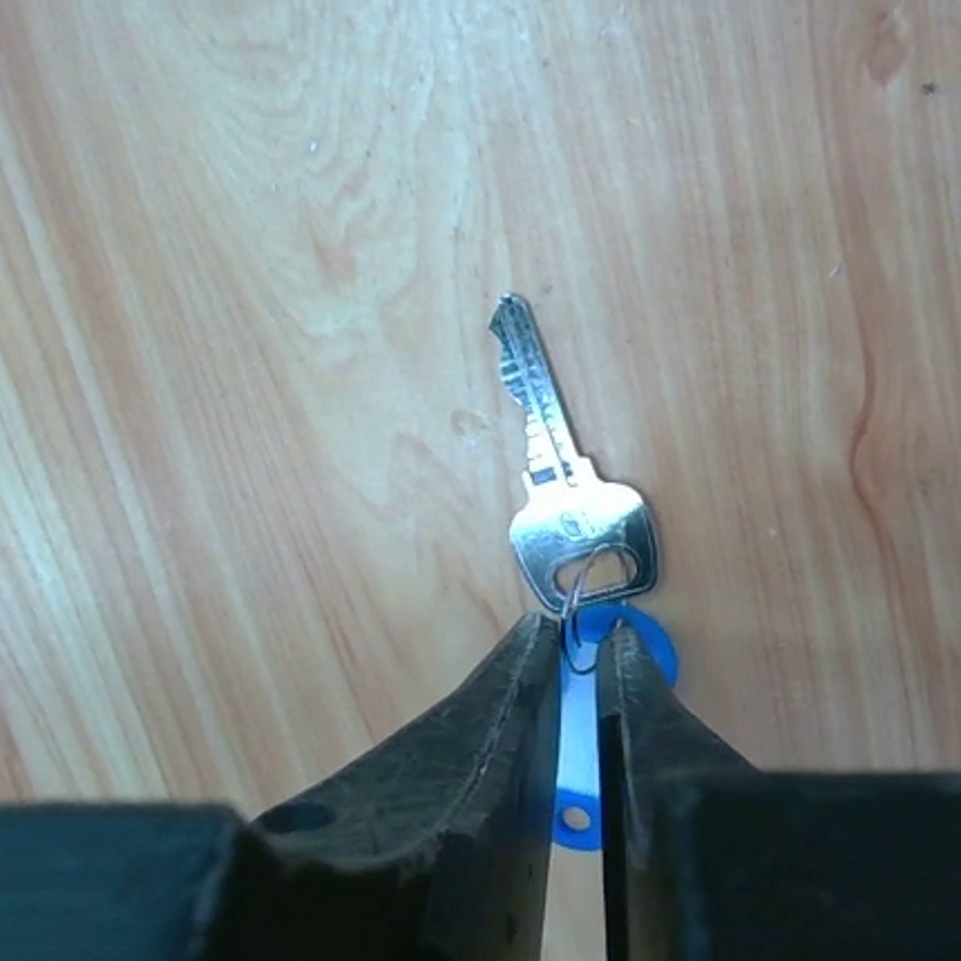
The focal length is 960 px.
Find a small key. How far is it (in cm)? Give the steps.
Pixel: (579, 519)
Edges: (504, 299), (604, 600)
Size in pixels = sqrt((604 - 504)^2 + (600 - 299)^2) = 317 px
Actual size: about 5.2 cm
Distance from the camera = focal length * actual size / size in pixels = 960 * 5.2 / 317 = 15.7 cm
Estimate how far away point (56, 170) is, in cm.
16.2
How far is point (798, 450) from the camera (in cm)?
15.0
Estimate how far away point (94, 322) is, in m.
0.17
